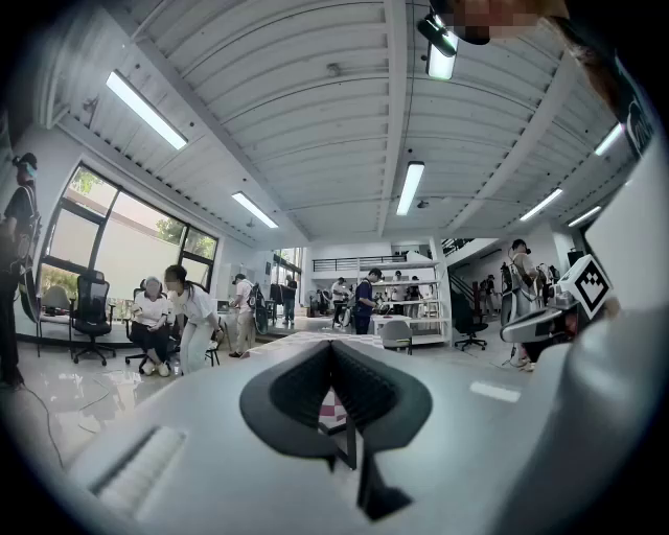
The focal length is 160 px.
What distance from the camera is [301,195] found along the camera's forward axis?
2758 millimetres

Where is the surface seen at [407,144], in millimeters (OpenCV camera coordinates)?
(1006, -1539, 1606)

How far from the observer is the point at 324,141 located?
5.469 ft

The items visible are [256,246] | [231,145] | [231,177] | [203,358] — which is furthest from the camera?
[256,246]

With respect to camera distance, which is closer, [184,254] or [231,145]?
[231,145]

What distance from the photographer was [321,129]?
1.498 m

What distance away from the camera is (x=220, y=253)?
3591 mm

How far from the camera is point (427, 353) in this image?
8.262 feet

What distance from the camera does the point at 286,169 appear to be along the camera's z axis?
6.957 feet

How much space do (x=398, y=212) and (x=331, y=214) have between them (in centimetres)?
143.6

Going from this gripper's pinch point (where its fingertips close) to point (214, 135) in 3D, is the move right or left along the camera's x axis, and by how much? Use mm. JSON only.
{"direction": "left", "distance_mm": 1288}

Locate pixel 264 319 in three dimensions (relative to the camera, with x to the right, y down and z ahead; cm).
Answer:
(-108.5, 93.7, 249.9)

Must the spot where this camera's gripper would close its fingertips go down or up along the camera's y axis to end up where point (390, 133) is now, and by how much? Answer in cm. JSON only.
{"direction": "up", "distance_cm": 159.0}

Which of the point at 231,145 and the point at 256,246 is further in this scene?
the point at 256,246

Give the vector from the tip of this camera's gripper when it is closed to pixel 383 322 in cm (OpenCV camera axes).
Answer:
(84.6, 85.8, 220.4)

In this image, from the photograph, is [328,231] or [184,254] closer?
[184,254]

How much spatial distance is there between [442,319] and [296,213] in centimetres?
395.2

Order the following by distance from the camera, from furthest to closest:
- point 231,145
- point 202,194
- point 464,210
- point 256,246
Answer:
point 256,246, point 464,210, point 202,194, point 231,145

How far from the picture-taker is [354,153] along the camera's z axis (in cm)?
183.1

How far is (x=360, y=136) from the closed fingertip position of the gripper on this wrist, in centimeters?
220.9

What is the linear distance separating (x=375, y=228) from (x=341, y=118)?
114.38 inches

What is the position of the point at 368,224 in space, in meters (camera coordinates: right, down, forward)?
(0.988, -1.006, 3.779)

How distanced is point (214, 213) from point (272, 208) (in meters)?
1.482

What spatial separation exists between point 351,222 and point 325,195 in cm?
113.9

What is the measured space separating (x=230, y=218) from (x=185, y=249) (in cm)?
127.5

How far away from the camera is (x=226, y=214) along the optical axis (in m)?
3.208

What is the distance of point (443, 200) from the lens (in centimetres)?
240.8
